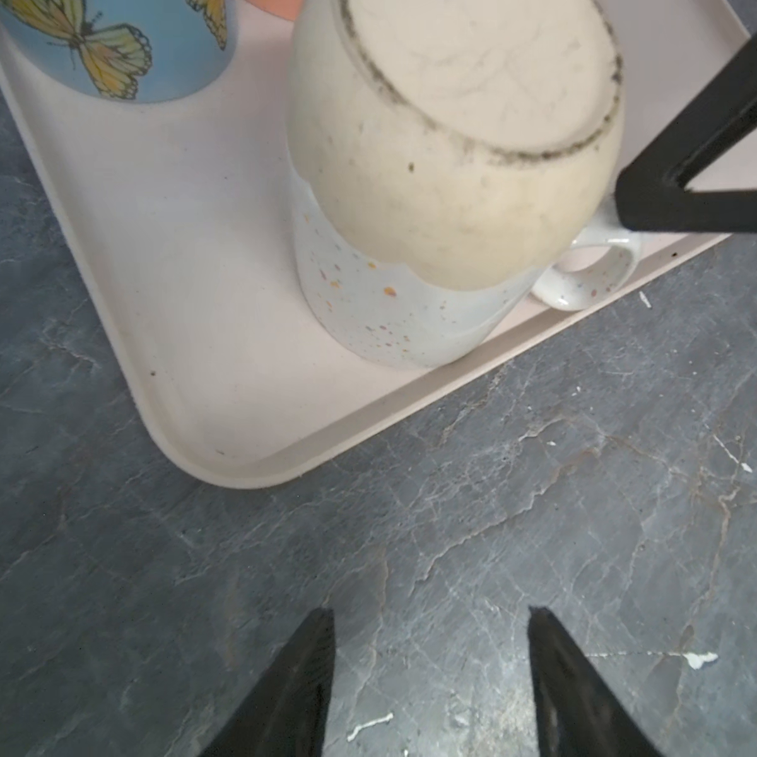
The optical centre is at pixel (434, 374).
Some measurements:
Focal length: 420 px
how far away is the butterfly mug from the gripper's fingertips in x, y and z? use inches and camera axes x right, y down, z forward, measuring from the fingertips.
Answer: (-4.1, -6.4, 2.2)
